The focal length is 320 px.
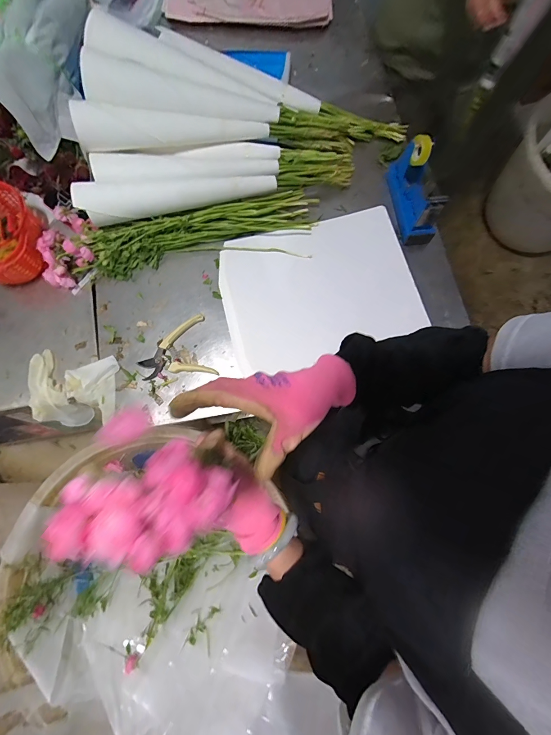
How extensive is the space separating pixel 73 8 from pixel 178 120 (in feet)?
1.613

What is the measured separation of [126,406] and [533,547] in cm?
64.9

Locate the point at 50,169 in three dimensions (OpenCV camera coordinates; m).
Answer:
(-0.501, -0.441, 0.715)

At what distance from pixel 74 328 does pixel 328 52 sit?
1006 millimetres

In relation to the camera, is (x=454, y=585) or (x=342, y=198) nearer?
(x=454, y=585)

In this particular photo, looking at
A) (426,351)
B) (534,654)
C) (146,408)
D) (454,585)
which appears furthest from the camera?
(146,408)

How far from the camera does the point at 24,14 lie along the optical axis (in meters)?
0.742

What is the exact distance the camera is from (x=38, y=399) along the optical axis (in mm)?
658

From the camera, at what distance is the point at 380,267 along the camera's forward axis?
28.23 inches

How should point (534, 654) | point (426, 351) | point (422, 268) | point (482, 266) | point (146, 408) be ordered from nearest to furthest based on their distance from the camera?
point (534, 654) → point (426, 351) → point (146, 408) → point (422, 268) → point (482, 266)

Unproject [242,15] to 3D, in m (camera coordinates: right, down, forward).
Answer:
(-0.091, -0.967, 0.883)

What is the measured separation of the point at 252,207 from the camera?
727 millimetres

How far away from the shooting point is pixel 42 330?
0.704 metres

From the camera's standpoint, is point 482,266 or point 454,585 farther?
point 482,266

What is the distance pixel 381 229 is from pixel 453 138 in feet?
2.074

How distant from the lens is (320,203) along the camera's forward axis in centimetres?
75.1

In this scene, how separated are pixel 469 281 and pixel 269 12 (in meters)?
1.383

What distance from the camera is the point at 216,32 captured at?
904 millimetres

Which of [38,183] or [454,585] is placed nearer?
[454,585]

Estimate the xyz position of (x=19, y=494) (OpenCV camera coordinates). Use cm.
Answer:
(-83.0, 41.2, 103.9)

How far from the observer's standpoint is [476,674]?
0.178m

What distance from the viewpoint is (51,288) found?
71.8 cm

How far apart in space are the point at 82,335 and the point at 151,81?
0.558 metres
